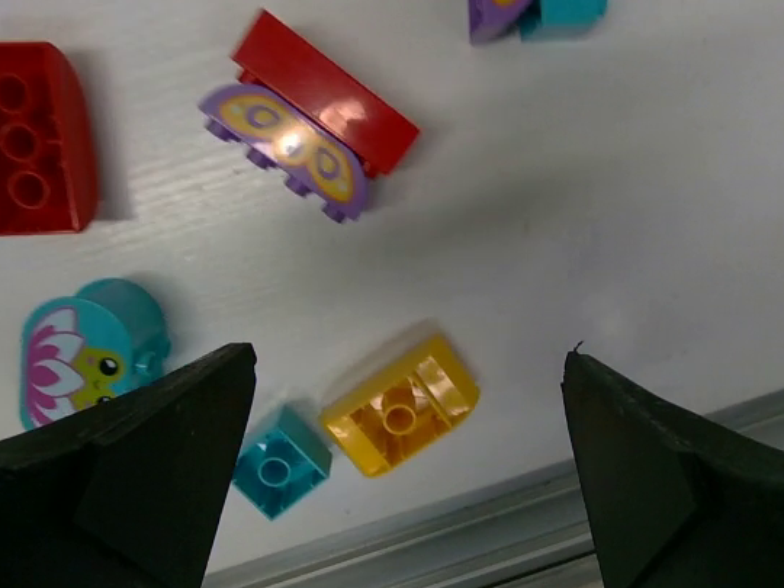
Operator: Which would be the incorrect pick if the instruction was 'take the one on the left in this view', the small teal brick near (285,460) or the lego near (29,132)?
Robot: The small teal brick
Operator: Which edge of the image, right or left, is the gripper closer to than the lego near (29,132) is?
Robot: Right
